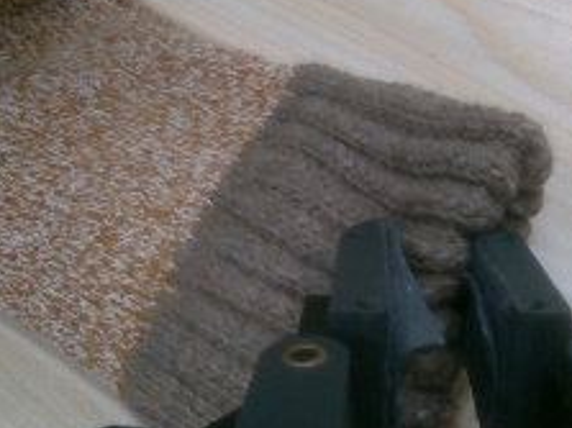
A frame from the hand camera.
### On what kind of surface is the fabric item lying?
The fabric item is lying on a pale surface with a wood grain.

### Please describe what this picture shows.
The picture shows part of a knitted item with a speckled orange-brown and white section and a grey-brown ribbed end, lying on a pale wood-grained surface with dark gripper jaws in the foreground.

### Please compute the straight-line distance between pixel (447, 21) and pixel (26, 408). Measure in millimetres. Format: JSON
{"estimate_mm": 152}

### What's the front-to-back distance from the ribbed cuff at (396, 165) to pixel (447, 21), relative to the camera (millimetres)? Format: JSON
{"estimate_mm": 56}

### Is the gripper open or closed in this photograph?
The gripper is open, as there is a visible gap between its two jaws.

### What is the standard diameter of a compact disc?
A standard compact disc has a diameter of 120 millimetres.

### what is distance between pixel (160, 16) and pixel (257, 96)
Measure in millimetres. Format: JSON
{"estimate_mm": 51}

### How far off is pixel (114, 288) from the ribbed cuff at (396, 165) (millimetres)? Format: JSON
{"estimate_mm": 71}

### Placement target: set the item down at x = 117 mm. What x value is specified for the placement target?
The specified x value is 117 mm.

